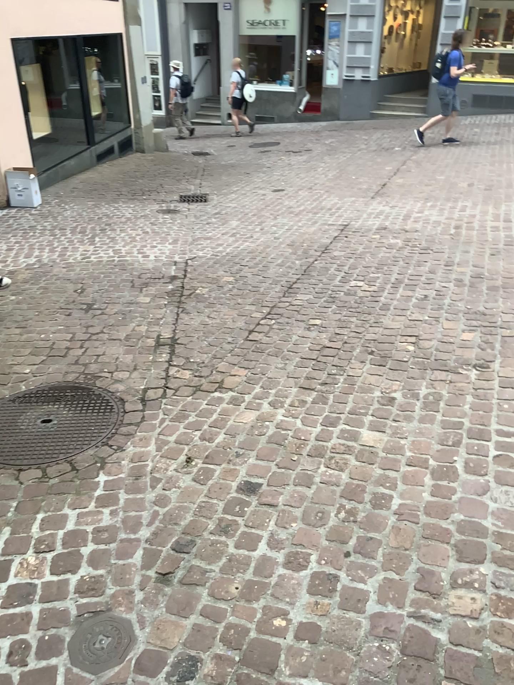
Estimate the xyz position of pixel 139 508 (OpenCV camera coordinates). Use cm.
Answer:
(-46, 68, 223)

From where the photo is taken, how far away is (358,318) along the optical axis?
3682 millimetres

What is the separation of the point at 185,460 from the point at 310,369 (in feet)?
3.11

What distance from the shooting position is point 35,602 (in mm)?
1838

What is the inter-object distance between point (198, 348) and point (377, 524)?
1.78m

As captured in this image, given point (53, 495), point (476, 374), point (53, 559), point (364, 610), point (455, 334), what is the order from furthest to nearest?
point (455, 334) > point (476, 374) > point (53, 495) > point (53, 559) > point (364, 610)

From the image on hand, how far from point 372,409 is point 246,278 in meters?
2.19

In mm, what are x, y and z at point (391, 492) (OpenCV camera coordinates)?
(515, 600, 2170)

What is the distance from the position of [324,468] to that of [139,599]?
89 centimetres

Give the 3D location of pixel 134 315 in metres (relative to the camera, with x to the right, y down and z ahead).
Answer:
(-0.86, -0.14, 4.00)

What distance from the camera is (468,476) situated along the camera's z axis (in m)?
2.19

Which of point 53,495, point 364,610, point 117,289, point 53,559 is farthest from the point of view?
point 117,289

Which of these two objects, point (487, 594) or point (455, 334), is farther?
point (455, 334)

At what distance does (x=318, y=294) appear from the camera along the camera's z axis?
4.15 metres

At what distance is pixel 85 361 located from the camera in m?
3.38

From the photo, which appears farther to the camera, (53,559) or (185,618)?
(53,559)

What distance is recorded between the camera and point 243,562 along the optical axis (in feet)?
6.37

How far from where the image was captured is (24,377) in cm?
322

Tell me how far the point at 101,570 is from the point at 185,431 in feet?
2.78

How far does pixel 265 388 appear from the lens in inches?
118

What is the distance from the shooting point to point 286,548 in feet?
6.48

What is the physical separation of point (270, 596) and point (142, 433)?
114cm
